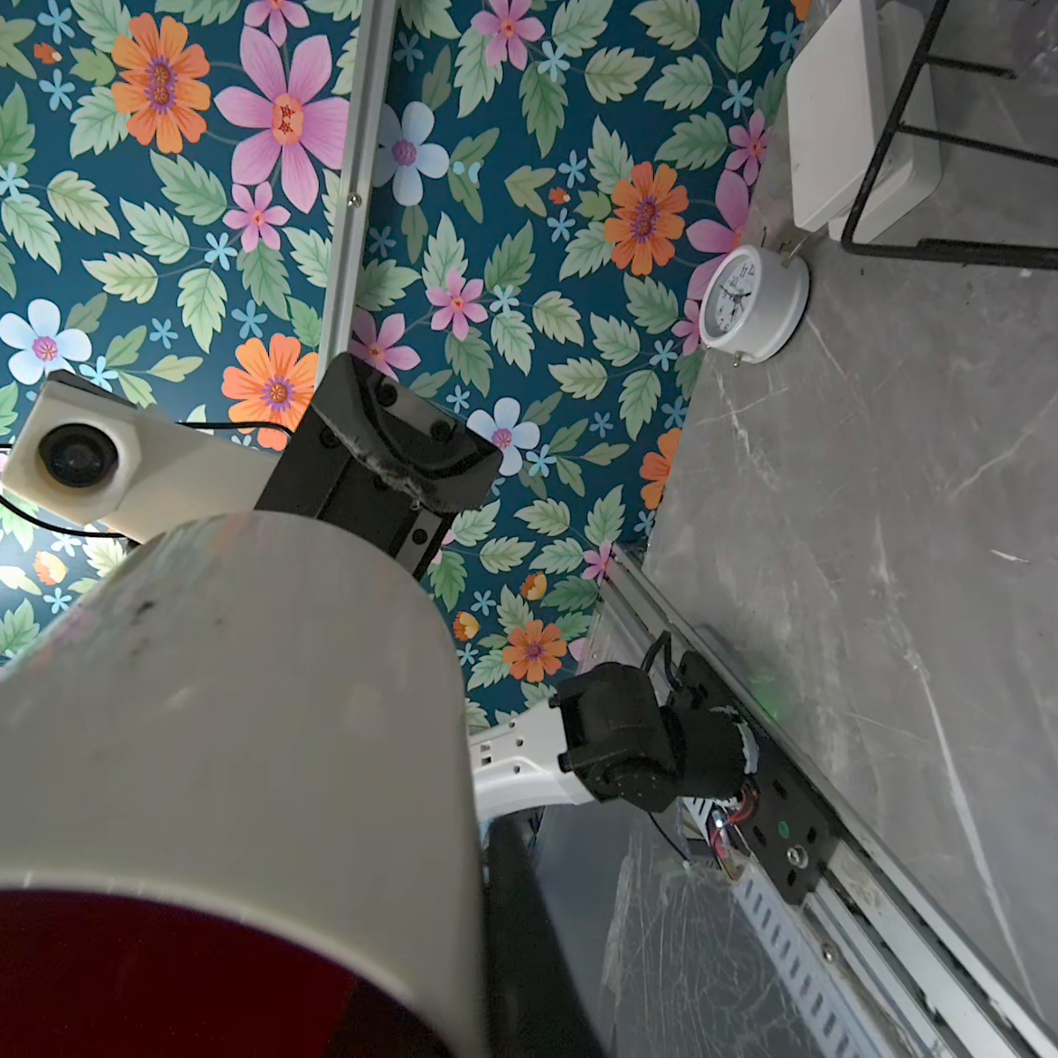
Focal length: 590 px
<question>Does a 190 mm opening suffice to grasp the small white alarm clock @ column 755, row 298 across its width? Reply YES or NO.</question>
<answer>YES</answer>
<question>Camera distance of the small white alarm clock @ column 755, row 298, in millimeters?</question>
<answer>It's roughly 479 mm from the lens.</answer>
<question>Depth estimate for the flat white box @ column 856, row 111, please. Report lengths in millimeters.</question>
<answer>Roughly 388 mm from the viewpoint.</answer>
